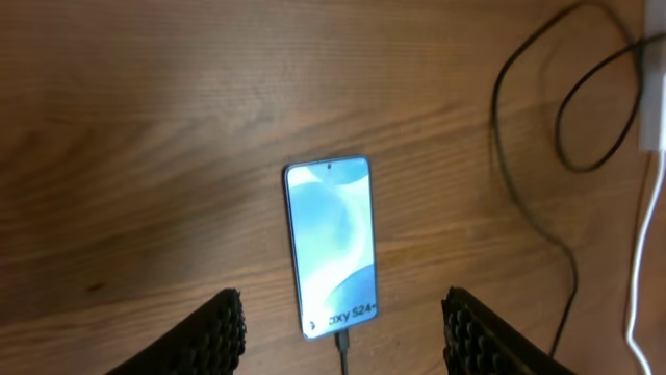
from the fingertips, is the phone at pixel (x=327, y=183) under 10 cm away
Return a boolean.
False
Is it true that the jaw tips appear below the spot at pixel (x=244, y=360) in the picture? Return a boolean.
False
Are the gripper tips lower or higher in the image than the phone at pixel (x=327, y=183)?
Lower
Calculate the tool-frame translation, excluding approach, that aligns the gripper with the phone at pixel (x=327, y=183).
Left: 0.5 cm, then down: 4.7 cm
